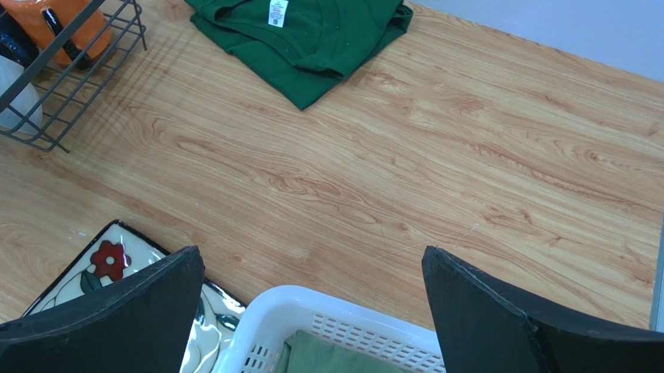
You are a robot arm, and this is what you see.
Question: Determine the axial distance between the fingertips and the dark green shirt at pixel 304,55. (in metres)
Answer: 0.386 metres.

Question: Which way is the dark green shirt at pixel 304,55 from the fingertips, left or right, and how far, in metres?
Answer: Left: 0.013 metres.

Question: Is the white slatted basket at pixel 288,309 less than 0.3 metres from the gripper's fingertips? Answer yes or no.
Answer: Yes.

